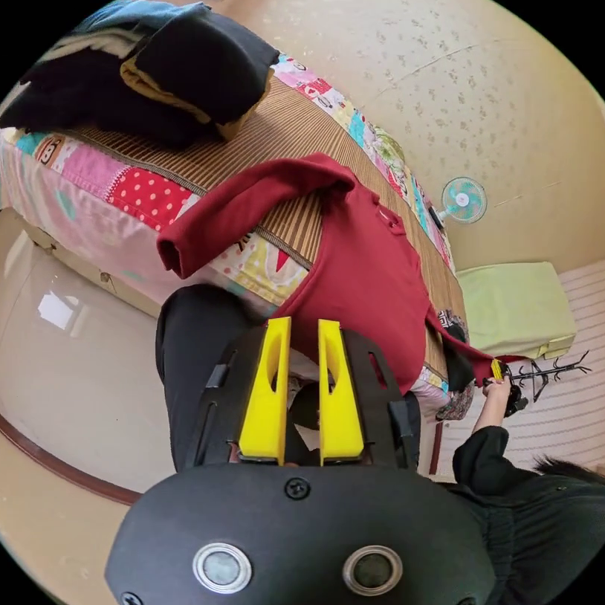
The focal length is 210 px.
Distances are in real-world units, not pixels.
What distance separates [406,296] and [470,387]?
2.981 ft

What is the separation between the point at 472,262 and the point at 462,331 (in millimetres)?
1904

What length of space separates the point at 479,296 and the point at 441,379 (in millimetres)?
2028

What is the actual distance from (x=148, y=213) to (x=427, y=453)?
335.0 centimetres

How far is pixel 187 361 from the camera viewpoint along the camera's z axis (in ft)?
0.858

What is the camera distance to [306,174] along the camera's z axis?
1.211 ft

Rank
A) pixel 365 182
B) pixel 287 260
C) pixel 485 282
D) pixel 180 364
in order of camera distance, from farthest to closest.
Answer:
1. pixel 485 282
2. pixel 365 182
3. pixel 287 260
4. pixel 180 364

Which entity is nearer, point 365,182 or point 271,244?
point 271,244

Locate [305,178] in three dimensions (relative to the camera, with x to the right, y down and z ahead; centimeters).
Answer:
(0.4, -24.5, 37.4)

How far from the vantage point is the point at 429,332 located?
76.3 cm

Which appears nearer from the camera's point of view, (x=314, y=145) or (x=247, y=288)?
(x=247, y=288)

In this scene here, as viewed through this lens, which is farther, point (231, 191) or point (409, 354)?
point (409, 354)

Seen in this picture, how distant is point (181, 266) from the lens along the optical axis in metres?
0.243

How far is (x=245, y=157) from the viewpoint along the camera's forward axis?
374mm

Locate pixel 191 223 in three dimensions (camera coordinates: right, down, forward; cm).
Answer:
(-13.5, -9.9, 22.7)

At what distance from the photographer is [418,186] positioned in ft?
5.164

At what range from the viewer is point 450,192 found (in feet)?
4.682

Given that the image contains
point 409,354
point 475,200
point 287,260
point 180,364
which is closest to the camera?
point 180,364

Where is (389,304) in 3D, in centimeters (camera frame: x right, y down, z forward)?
(23.6, 0.2, 53.7)

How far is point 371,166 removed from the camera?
36.00 inches

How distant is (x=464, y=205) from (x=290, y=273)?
1895 millimetres

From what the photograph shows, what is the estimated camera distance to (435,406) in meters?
0.836

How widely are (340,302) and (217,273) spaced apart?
23.6 cm
